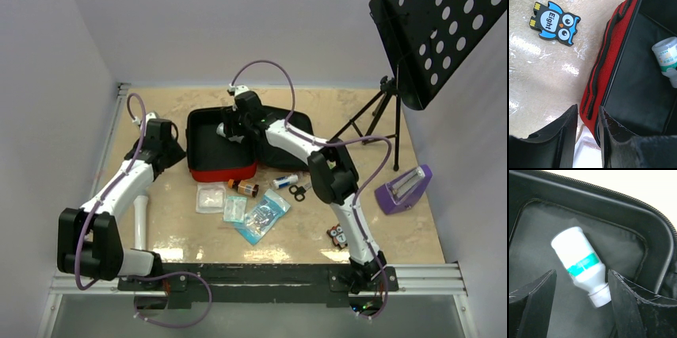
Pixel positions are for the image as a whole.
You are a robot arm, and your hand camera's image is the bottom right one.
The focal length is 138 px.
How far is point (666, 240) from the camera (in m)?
0.119
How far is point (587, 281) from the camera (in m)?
0.163
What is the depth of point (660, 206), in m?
0.189
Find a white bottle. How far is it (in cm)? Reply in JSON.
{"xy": [577, 259], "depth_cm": 16.3}
